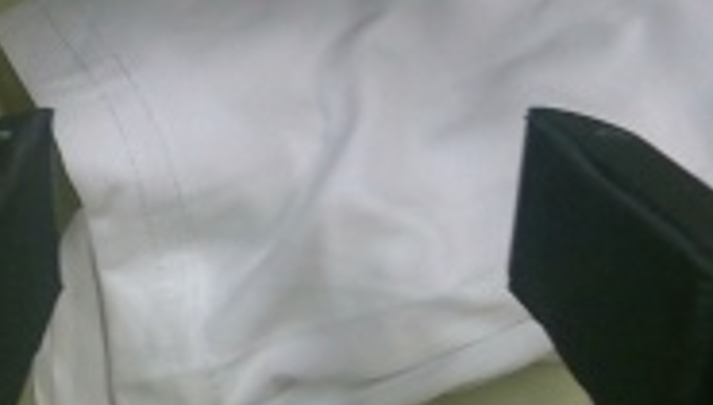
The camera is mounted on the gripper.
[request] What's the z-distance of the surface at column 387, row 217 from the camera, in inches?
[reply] about 6.7 in
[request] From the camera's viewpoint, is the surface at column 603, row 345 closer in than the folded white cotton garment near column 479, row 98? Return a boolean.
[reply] true
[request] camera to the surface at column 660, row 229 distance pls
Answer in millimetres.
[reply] about 80 mm
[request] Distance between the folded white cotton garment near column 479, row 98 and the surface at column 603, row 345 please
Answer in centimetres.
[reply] about 11.6 cm
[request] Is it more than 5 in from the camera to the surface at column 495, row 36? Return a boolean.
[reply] true
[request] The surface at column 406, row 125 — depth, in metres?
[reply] about 0.187 m
